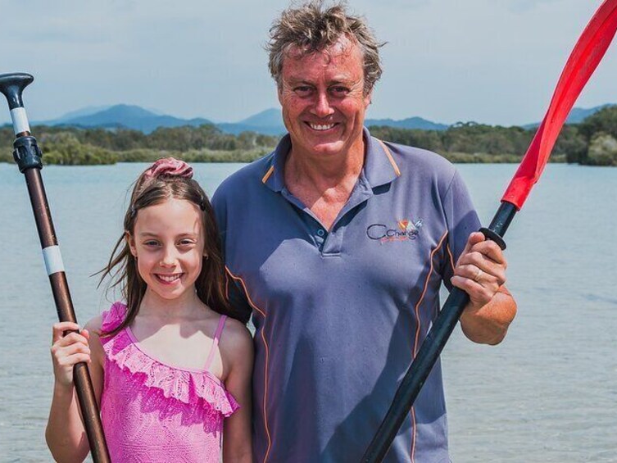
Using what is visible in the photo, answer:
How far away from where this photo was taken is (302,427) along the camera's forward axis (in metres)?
2.93

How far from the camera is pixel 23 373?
902cm

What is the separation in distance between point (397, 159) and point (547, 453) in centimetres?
456

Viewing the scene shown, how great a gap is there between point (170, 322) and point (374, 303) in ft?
2.32

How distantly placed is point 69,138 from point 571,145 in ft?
106

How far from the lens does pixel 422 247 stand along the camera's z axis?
2.92 m

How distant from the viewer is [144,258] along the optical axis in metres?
3.08

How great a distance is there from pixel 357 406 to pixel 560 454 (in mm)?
4573

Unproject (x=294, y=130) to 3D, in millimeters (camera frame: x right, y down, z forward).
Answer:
(-43, -312, 2995)

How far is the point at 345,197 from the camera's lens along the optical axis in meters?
3.04

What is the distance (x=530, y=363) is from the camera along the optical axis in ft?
31.6

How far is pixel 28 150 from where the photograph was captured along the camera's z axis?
293cm

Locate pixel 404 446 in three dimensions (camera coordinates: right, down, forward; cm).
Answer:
(29, 65, 293)

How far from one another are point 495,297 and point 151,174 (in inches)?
46.4

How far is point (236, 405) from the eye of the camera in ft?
10.1

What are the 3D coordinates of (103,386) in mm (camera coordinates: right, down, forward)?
(-663, 501, 3137)

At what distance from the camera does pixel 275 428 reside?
299 centimetres

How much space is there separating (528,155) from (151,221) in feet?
3.97
